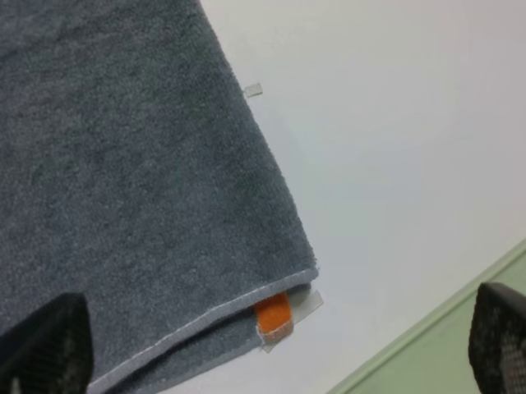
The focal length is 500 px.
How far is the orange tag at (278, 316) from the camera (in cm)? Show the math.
Real size ≈ 1.7 cm
Opposite edges: (257, 320), (291, 314)
Size in the image = √((291 − 257)² + (320 − 314)²) = 35 px
Distance = focal length × real size / size in the image = 500 × 1.7 / 35 = 24.3 cm
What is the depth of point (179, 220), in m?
0.229
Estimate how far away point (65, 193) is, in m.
0.218
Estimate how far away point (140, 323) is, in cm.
22.2
